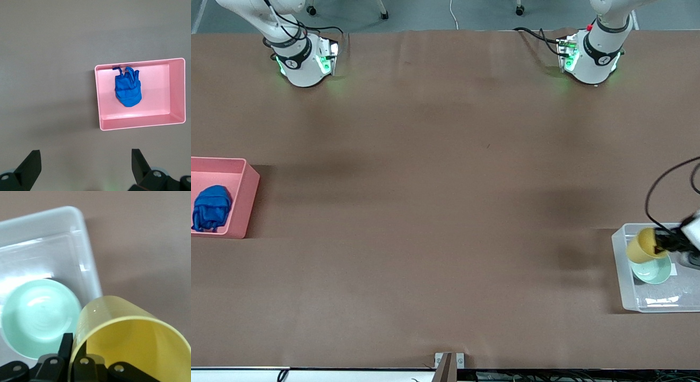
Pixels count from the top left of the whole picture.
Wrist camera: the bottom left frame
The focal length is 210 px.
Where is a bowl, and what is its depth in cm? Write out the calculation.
Location: (39, 314)
Edge pixels: (11, 348), (65, 286)
Size in pixels = √((65 - 11)² + (348 - 286)²) = 82 px
Actual size ≈ 12.5 cm
Depth = focal length · actual size / size in pixels = 210 · 12.5 / 82 = 32.0 cm
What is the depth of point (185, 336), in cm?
37.2
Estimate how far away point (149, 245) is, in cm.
36.6
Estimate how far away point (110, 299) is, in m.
0.193
